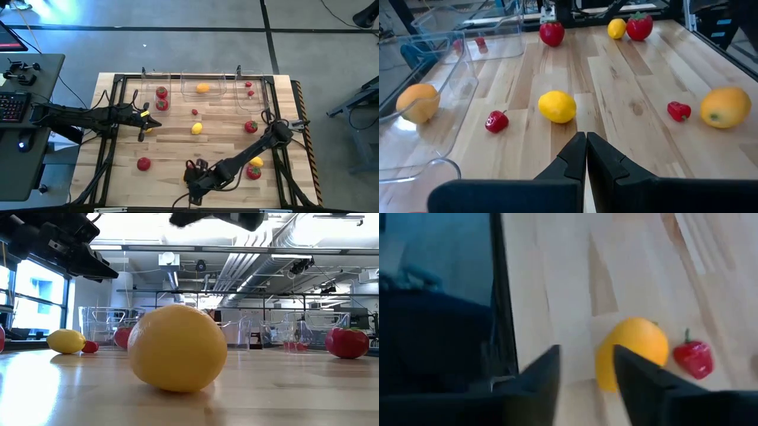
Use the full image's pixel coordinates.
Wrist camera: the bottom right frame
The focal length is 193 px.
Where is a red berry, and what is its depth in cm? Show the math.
Pixel: (693, 358)
Endpoints: (683, 368), (705, 343)
Size in pixels = √((705 − 683)² + (368 − 343)²) = 33 px
Actual size ≈ 3.2 cm
Depth = focal length × actual size / size in pixels = 193 × 3.2 / 33 = 18.7 cm
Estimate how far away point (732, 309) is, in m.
0.20
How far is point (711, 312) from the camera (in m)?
0.20
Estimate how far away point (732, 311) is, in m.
0.20
